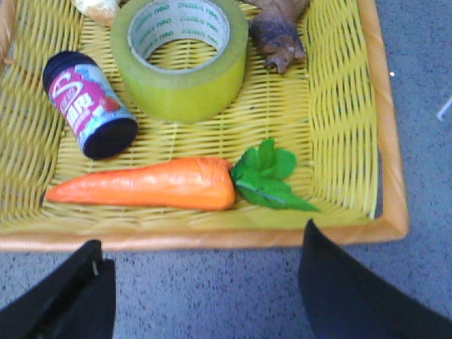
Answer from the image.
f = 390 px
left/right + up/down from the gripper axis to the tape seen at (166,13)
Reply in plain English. Aligning the claw with the tape seen at (166,13) in the gripper's own frame takes 3.1 cm left and 7.0 cm up.
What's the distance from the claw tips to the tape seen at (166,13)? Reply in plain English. Distance from the claw tips to the tape seen at (166,13) is estimated at 27.7 cm.
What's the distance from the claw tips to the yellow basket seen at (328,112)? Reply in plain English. Distance from the claw tips to the yellow basket seen at (328,112) is estimated at 22.7 cm.
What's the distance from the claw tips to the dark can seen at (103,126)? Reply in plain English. Distance from the claw tips to the dark can seen at (103,126) is estimated at 18.7 cm.
